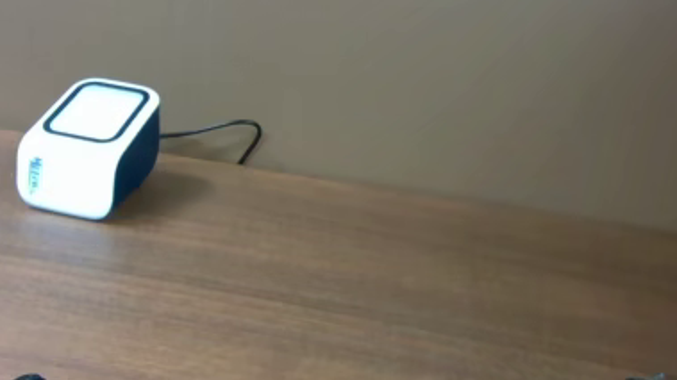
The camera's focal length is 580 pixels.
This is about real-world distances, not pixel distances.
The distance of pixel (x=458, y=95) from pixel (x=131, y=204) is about 34.2 centimeters.
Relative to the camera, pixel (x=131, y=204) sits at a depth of 53.0 centimeters.
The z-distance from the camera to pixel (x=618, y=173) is 62.6 centimeters.
